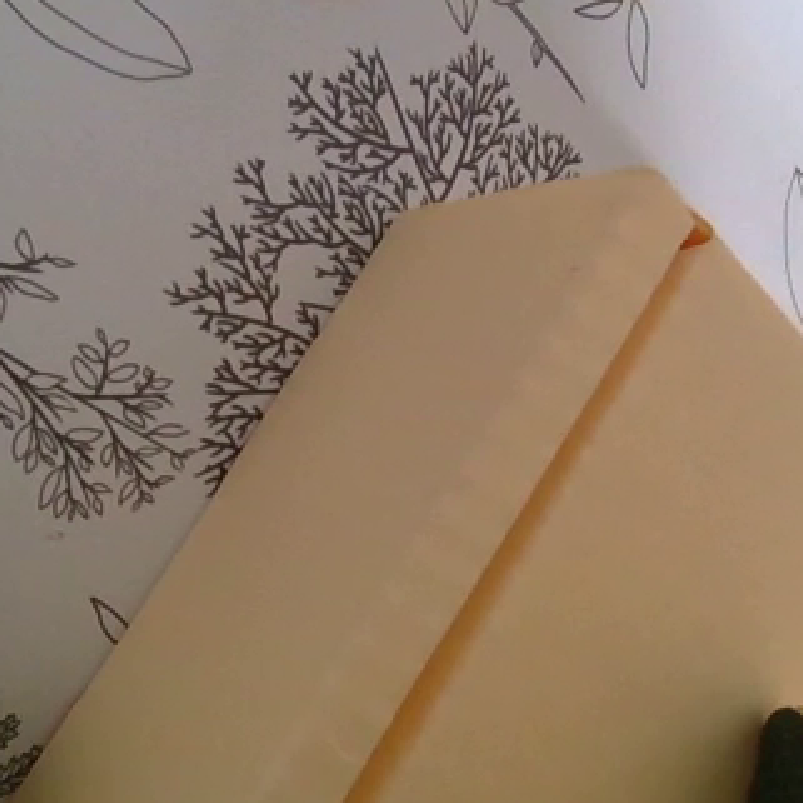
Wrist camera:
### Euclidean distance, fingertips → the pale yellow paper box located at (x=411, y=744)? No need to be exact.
2 cm

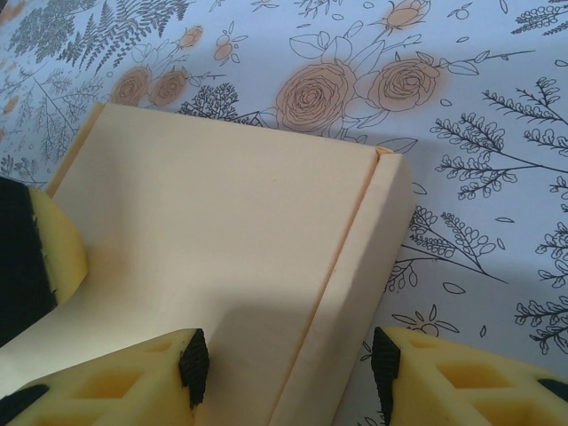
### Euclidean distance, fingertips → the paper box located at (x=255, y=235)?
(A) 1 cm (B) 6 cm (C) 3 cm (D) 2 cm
(C)

